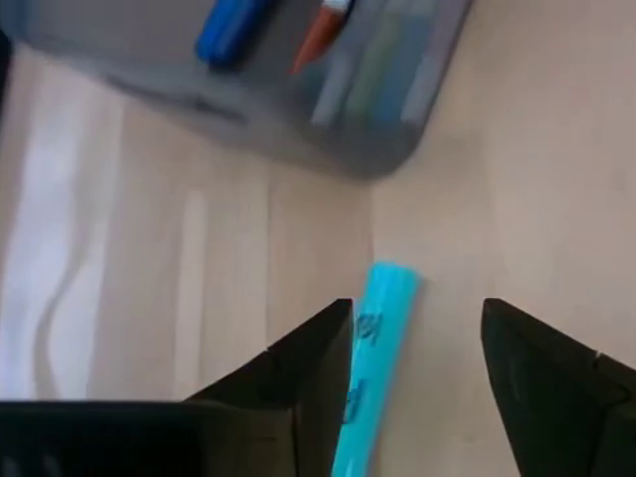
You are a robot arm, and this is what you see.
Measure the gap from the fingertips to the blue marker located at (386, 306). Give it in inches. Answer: 1.5
